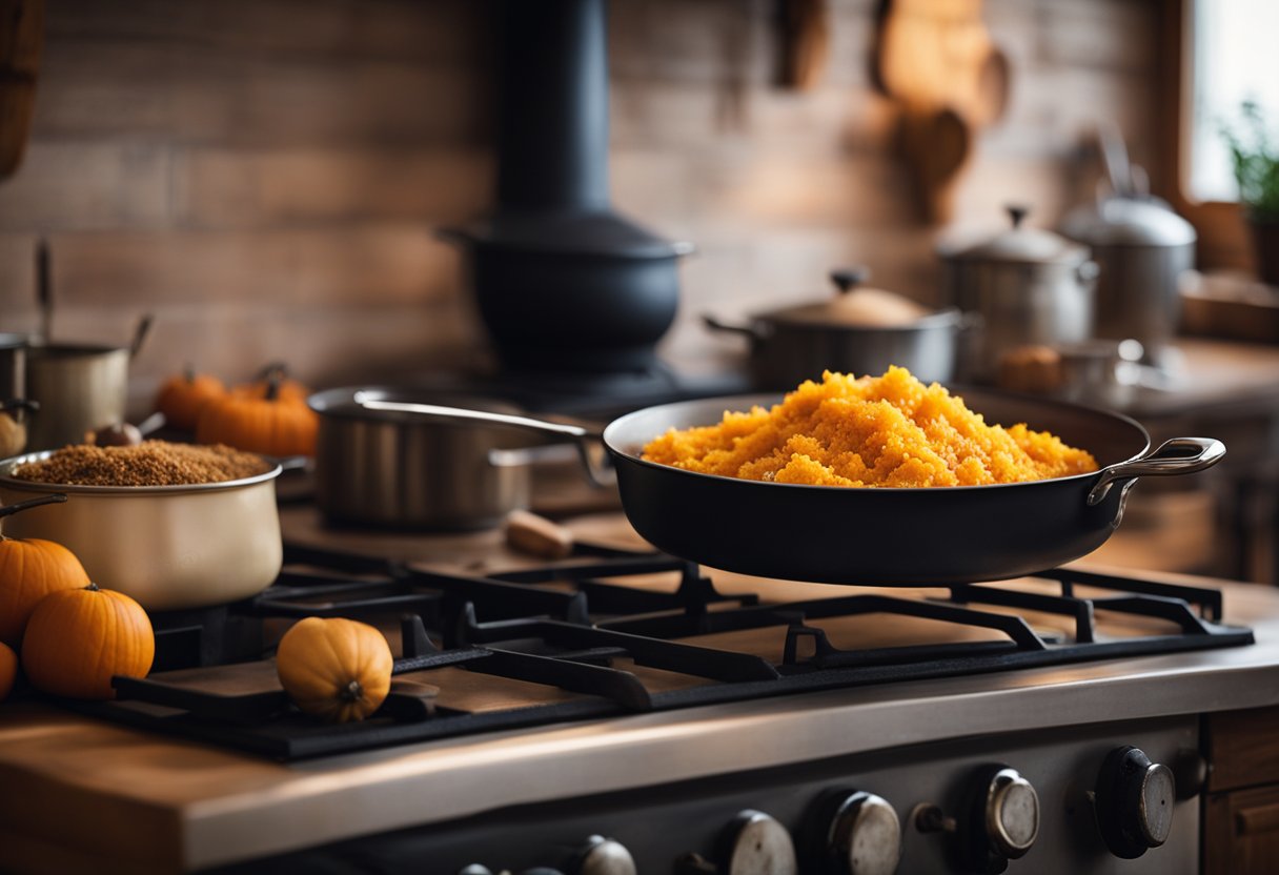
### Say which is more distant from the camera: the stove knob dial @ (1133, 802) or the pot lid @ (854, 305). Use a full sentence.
Of the stove knob dial @ (1133, 802) and the pot lid @ (854, 305), the one farther from the camera is the pot lid.

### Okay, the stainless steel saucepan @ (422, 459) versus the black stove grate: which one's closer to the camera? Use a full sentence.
From the camera's viewpoint, the closer of the stainless steel saucepan @ (422, 459) and the black stove grate is the black stove grate.

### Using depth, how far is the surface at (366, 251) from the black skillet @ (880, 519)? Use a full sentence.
Measured point to point, the surface at (366, 251) and the black skillet @ (880, 519) are 4 feet apart.

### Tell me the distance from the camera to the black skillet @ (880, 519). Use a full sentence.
Relative to the camera, the black skillet @ (880, 519) sits at a depth of 5 feet.

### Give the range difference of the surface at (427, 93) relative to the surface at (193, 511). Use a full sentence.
How much farther the surface at (427, 93) is than the surface at (193, 511) from the camera: 3 feet.

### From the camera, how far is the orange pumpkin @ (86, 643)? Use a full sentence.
The distance between the camera and the orange pumpkin @ (86, 643) comes out to 5 feet.

